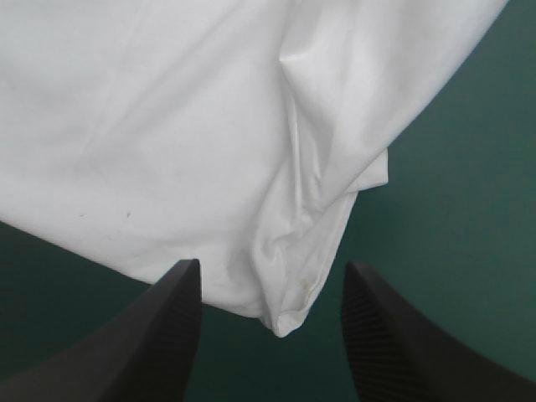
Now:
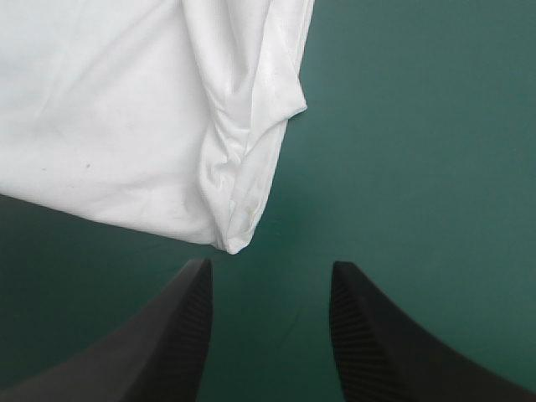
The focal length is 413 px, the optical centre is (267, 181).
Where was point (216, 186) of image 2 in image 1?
[268, 258]
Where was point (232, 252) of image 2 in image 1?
[281, 335]
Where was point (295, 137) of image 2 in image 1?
[370, 203]
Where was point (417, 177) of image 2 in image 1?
[529, 271]
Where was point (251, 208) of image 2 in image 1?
[308, 282]
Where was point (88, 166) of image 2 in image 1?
[128, 215]
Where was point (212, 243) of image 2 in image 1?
[259, 317]
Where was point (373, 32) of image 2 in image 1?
[488, 77]
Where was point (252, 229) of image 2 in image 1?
[307, 309]
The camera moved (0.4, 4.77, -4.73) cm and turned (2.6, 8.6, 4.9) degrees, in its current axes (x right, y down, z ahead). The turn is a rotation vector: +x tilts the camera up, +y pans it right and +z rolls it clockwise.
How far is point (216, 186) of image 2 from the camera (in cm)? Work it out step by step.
Same point in image 1: (268, 258)
Lens distortion: small
Without the rotation = (268, 258) rotated by (-2.6, -8.6, -4.9) degrees = (213, 281)
Shift in y = 281 - 186 = 95 px
Pixels from centre = 281 - 181 = 100 px
Depth = (focal length × move down - pixels from centre × move ahead) / shift = (413 × 4.77 - 100 × (-4.73)) / 95 = (1970.01 - (-473)) / 95 = 2443.01 / 95 = 25.7 cm
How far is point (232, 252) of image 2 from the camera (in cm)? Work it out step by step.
Same point in image 1: (281, 335)
Lens distortion: small
Without the rotation = (281, 335) rotated by (-2.6, -8.6, -4.9) degrees = (233, 358)
Shift in y = 358 - 252 = 106 px
Pixels from centre = 358 - 181 = 177 px
Depth = (focal length × move down - pixels from centre × move ahead) / shift = (413 × 4.77 - 177 × (-4.73)) / 106 = (1970.01 - (-837.21)) / 106 = 2807.22 / 106 = 26.5 cm
